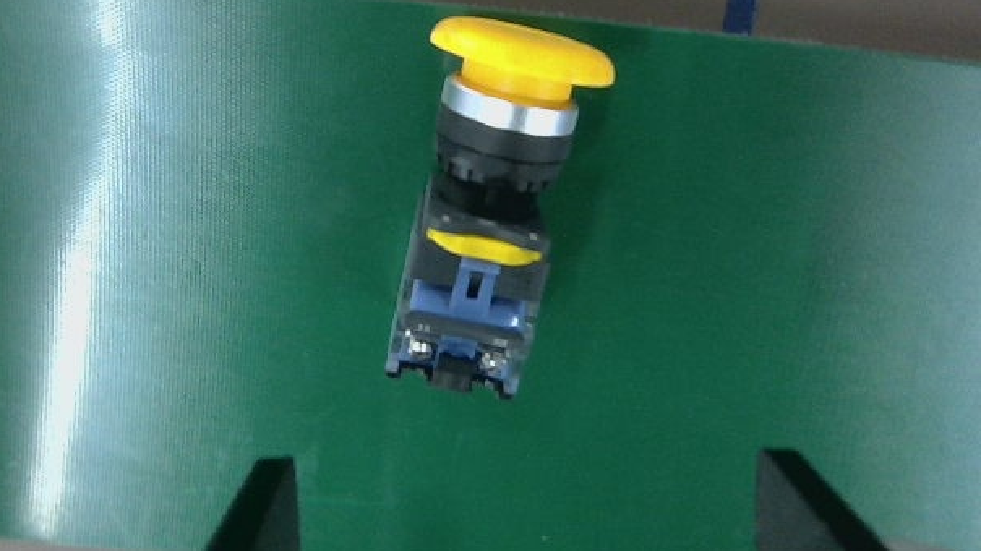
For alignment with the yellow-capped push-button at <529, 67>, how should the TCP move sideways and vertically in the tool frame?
right: 0.1 cm / up: 8.6 cm
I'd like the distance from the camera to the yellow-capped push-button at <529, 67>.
15.3 cm
